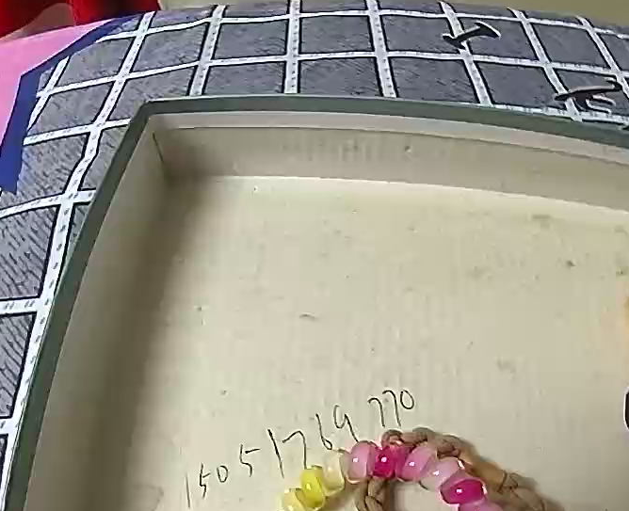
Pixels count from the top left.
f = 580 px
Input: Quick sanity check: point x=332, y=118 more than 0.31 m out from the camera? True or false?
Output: false
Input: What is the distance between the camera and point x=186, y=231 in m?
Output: 0.187 m
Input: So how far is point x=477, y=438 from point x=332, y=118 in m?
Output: 0.106 m
